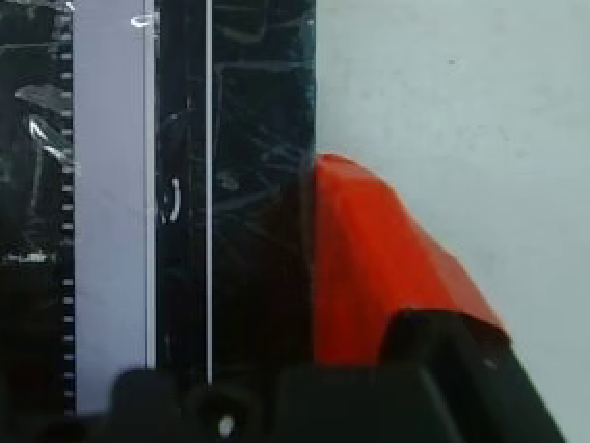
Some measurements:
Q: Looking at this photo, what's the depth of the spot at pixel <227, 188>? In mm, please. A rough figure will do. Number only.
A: 107
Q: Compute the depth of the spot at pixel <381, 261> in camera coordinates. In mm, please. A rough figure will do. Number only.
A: 94
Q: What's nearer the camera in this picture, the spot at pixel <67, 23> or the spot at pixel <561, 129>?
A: spot at pixel <67, 23>
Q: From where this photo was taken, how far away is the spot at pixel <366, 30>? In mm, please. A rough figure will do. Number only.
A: 168
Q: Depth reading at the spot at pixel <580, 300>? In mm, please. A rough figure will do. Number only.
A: 165
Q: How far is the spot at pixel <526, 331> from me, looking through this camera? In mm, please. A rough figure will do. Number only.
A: 158
